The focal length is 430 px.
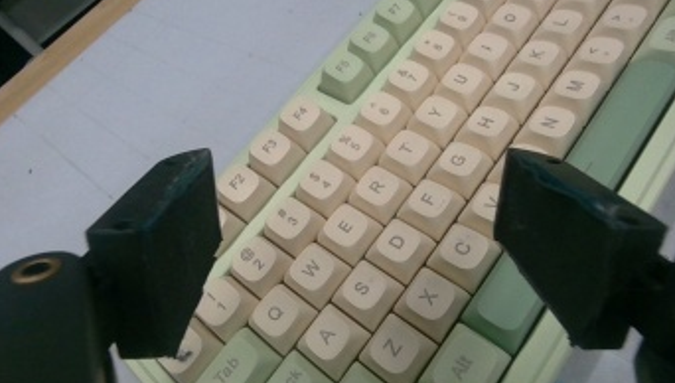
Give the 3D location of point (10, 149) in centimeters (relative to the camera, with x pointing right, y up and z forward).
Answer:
(-22.8, 3.0, 29.6)

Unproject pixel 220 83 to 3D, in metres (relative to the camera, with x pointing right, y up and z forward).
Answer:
(-0.072, 0.066, 0.266)

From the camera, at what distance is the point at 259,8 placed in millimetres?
298

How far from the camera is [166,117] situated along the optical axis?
0.265 meters

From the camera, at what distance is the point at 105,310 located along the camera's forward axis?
2.91 inches

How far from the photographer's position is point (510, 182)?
0.104 meters

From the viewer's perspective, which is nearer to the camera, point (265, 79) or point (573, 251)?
point (573, 251)

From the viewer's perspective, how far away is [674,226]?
0.149 m

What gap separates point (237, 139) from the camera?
23.6cm

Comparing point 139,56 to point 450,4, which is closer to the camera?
point 450,4

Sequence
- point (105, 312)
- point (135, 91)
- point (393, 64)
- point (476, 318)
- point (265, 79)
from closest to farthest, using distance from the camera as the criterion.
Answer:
point (105, 312)
point (476, 318)
point (393, 64)
point (265, 79)
point (135, 91)

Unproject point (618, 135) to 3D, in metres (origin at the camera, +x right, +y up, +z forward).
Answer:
(0.093, 0.019, 0.142)

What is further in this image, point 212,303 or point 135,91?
point 135,91

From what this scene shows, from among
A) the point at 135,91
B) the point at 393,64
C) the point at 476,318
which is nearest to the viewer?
the point at 476,318

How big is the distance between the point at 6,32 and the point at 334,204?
1.589m

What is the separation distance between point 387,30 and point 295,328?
0.133m

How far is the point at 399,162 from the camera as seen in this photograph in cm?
15.8

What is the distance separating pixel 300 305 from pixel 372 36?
11.8cm

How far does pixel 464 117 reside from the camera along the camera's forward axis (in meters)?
0.165

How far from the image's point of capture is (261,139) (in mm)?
174

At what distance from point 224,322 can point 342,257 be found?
1.78 inches

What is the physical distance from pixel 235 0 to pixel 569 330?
30.6 centimetres

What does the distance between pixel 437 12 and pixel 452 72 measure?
42 mm
